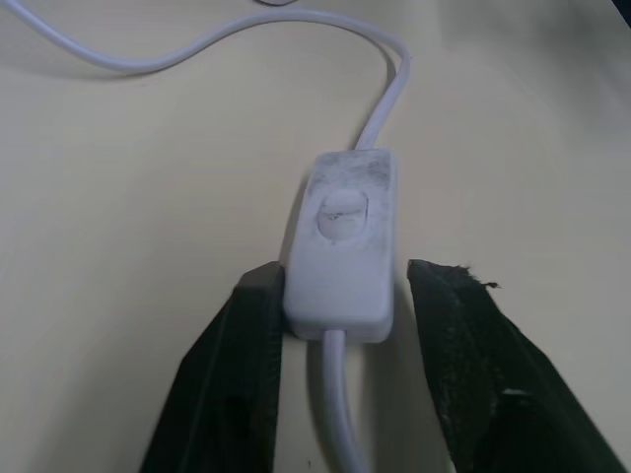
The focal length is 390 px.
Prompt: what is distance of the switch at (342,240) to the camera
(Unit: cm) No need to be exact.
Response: 10 cm, roughly.

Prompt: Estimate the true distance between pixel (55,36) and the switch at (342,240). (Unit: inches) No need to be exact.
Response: Close to 5 in.

